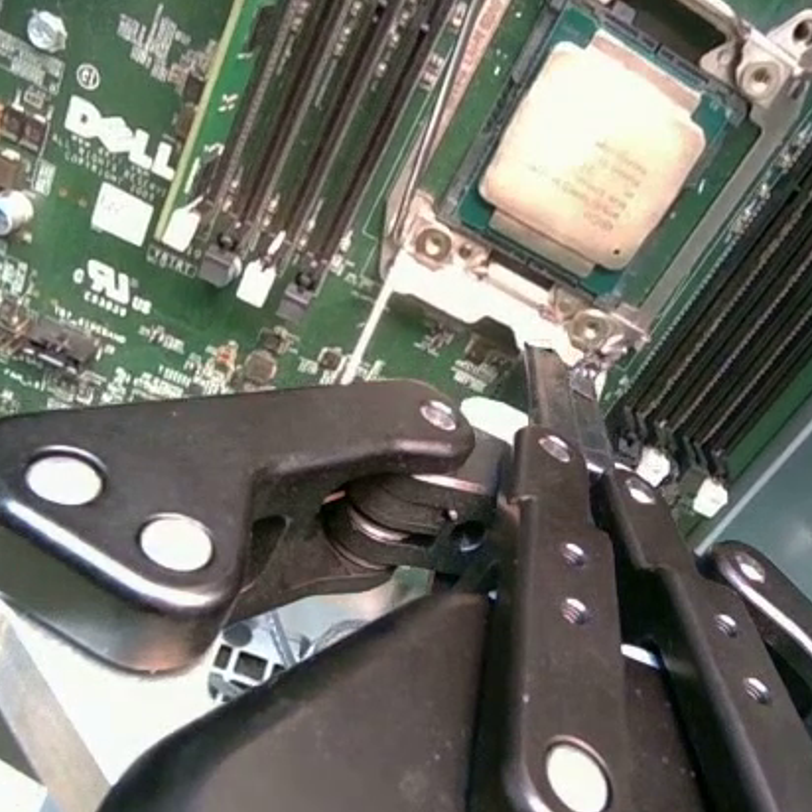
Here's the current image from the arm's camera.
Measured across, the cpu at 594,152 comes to 42 mm.
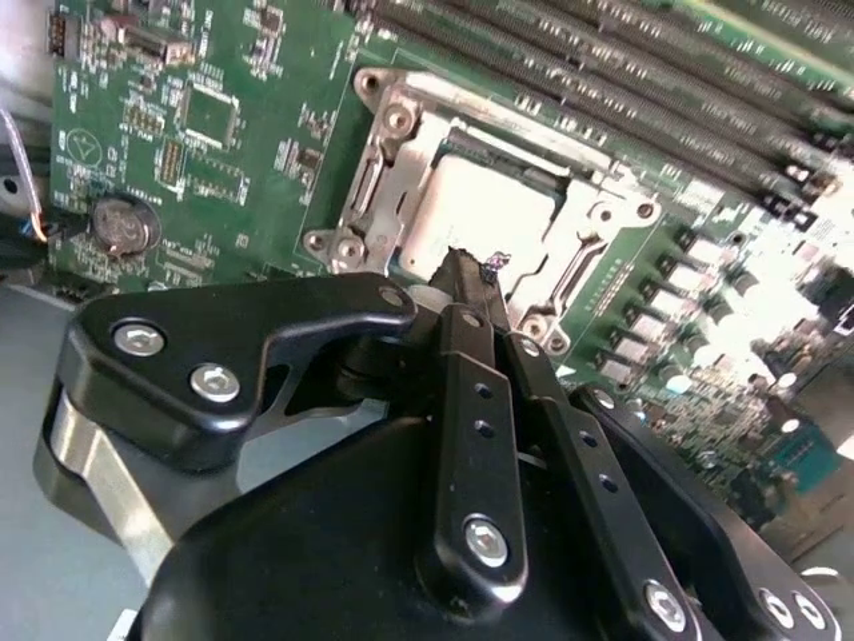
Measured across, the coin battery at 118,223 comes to 25 mm.
